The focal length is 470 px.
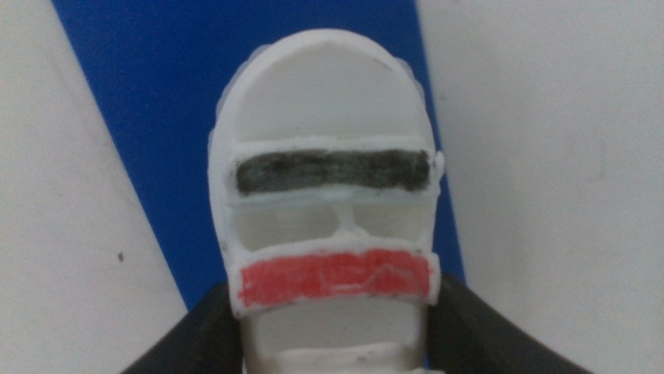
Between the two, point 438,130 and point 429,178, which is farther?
point 438,130

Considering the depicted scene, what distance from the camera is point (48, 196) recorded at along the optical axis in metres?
0.16

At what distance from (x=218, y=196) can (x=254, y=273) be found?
0.83 inches

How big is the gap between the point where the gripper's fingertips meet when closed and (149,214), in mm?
86

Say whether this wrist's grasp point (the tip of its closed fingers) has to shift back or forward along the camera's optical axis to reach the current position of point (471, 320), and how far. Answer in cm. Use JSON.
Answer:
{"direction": "back", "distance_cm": 2.7}

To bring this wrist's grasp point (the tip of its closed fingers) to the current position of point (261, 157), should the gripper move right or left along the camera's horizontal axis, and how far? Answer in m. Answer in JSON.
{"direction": "left", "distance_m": 0.020}

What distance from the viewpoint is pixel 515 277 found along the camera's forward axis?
8.10 inches

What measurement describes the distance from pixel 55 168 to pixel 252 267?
0.09 m

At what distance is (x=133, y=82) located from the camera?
15.2 centimetres

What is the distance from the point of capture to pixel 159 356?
82mm

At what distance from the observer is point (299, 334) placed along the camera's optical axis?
0.11 meters

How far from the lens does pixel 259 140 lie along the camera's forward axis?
108mm

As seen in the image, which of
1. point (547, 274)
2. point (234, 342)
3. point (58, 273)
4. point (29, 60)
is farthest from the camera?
point (547, 274)

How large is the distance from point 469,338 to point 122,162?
0.407ft

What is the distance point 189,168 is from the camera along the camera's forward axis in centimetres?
16.3

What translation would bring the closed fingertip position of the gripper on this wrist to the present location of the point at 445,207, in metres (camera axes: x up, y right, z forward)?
(0.023, 0.043, 0.073)

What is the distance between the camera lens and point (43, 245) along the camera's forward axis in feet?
0.54

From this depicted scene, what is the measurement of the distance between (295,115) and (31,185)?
0.10 metres

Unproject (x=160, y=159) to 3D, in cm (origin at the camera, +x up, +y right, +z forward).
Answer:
(0.9, -5.8, 16.1)

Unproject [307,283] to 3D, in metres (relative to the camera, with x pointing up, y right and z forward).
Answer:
(-0.021, -0.005, 0.104)

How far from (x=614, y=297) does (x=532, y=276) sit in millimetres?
46

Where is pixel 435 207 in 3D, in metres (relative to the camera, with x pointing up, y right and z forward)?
(-0.008, 0.041, 0.186)

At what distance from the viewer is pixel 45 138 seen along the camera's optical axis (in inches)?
6.03

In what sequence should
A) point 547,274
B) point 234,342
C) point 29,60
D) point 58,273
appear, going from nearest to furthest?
point 234,342 → point 29,60 → point 58,273 → point 547,274

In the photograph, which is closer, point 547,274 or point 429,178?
point 429,178

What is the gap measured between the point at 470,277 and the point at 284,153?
0.13 m

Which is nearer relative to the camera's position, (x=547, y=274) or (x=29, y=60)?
(x=29, y=60)
